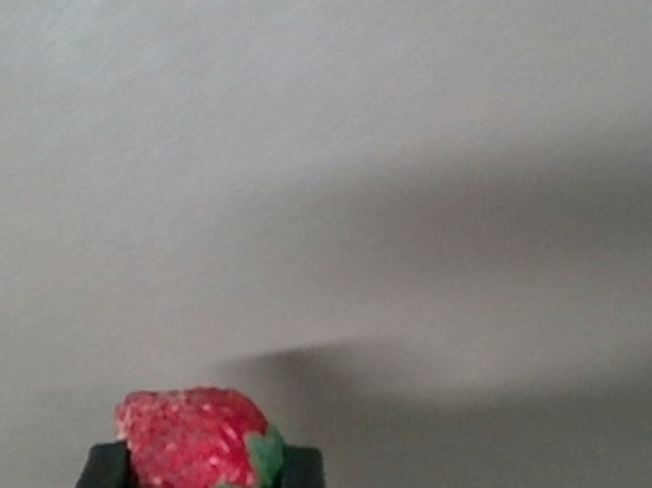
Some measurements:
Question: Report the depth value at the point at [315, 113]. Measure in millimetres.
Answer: ~201 millimeters

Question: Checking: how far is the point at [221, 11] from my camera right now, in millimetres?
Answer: ~198 millimeters

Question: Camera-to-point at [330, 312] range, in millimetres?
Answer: ~210 millimeters

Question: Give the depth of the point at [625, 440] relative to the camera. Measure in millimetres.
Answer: ~207 millimeters

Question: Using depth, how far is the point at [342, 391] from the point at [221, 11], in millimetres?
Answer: ~100 millimeters

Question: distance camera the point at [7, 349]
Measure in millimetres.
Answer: ~222 millimeters

